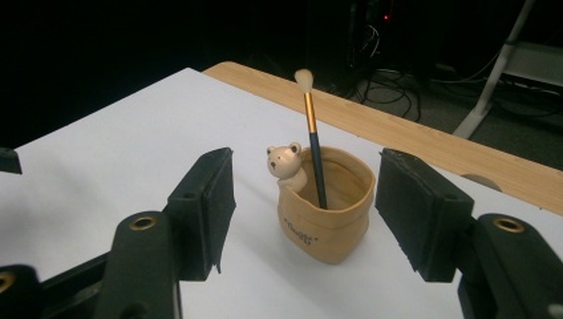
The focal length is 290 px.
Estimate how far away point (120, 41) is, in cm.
104.0
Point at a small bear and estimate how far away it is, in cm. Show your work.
Pixel: (284, 156)
Endpoints: (282, 147), (289, 186)
Size in the image = sqrt((289 - 282)^2 + (186 - 147)^2) = 40 px
Actual size: about 3.1 cm
Distance from the camera = focal length * actual size / size in the image = 290 * 3.1 / 40 = 22.5 cm
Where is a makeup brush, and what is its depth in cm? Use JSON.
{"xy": [303, 76], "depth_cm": 24.7}
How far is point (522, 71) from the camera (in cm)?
125.1
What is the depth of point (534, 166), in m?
0.346
